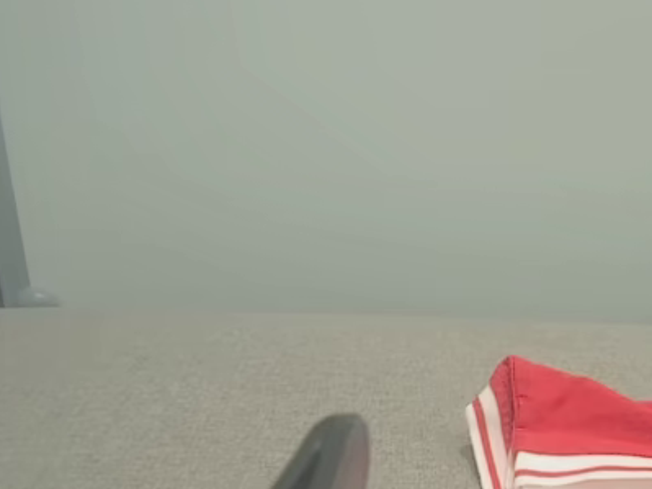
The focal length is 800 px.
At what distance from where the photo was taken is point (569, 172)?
75.7cm

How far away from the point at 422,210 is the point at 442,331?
0.33 m

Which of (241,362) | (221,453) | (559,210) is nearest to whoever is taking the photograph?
(221,453)

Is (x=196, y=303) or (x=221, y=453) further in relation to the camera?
(x=196, y=303)

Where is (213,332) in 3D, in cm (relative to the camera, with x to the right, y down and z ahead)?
(-6.0, 5.0, 47.5)

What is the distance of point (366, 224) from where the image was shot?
2.629 ft

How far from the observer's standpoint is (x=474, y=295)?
81.2cm

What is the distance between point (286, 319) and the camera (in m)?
0.49

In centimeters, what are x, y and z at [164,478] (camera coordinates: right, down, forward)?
(-6.3, 9.2, 33.1)

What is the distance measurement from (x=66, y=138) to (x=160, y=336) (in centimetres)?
39.5

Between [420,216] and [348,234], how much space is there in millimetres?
71

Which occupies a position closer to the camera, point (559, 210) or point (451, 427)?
point (451, 427)

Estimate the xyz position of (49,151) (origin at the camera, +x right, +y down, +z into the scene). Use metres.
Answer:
(-0.238, -0.078, 0.823)

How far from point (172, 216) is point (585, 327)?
45.9 cm

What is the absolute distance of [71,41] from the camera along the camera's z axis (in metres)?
0.79

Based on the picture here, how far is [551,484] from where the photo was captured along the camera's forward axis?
0.28 m

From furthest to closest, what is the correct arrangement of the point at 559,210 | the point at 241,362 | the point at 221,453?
1. the point at 559,210
2. the point at 241,362
3. the point at 221,453

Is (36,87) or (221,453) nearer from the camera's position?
(221,453)

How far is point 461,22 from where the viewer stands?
0.73 meters

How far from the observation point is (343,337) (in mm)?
466

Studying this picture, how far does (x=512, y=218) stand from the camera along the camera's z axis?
0.78 metres

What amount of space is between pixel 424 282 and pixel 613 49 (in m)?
0.28

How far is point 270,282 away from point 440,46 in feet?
0.91
